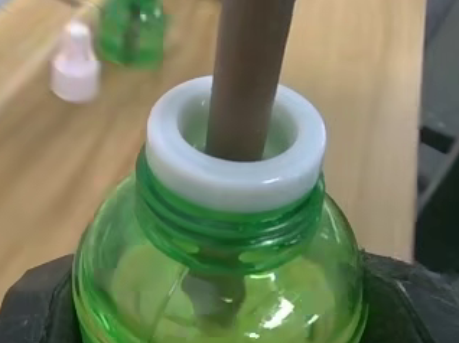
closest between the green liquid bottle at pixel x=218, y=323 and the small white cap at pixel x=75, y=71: the green liquid bottle
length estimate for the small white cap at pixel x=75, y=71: 1.8 inches
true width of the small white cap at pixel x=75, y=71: 1.0 inches
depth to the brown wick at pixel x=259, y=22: 2.3 inches
